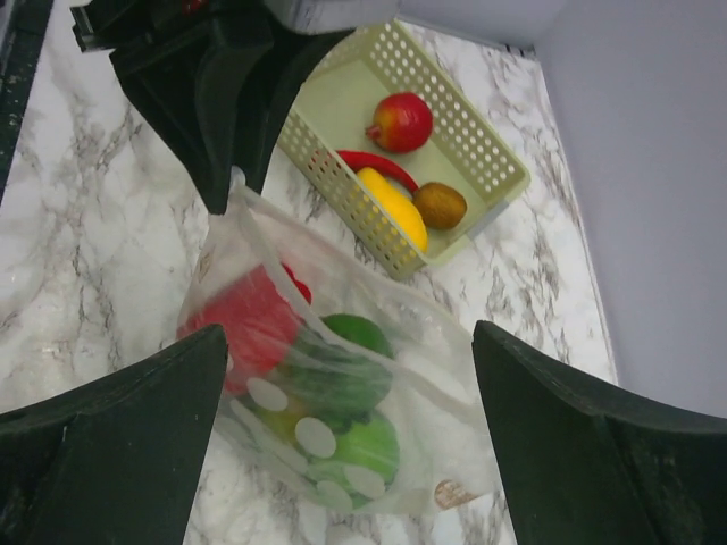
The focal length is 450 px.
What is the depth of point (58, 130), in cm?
44.3
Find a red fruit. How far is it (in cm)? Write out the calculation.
Position in the image: (402, 125)
Endpoints: (389, 150), (416, 95)
Size in the image = sqrt((416 - 389)**2 + (150 - 95)**2) = 61 px
Real size ~ 7.1 cm
Depth = focal length * real size / size in the image = 450 * 7.1 / 61 = 52.4 cm
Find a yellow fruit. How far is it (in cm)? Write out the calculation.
Position in the image: (402, 210)
Endpoints: (363, 168), (427, 239)
Size in the image = sqrt((427 - 363)**2 + (239 - 168)**2) = 96 px
Real size ~ 10.8 cm
Depth = focal length * real size / size in the image = 450 * 10.8 / 96 = 50.6 cm
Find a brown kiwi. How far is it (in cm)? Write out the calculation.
Position in the image: (440, 204)
Endpoints: (421, 187), (457, 223)
Size in the image = sqrt((457 - 421)**2 + (223 - 187)**2) = 51 px
Real size ~ 6.1 cm
Depth = focal length * real size / size in the image = 450 * 6.1 / 51 = 53.8 cm
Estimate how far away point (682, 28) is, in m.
0.553
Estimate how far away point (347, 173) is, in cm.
45.8
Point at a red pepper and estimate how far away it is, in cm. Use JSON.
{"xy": [357, 159], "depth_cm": 52.4}
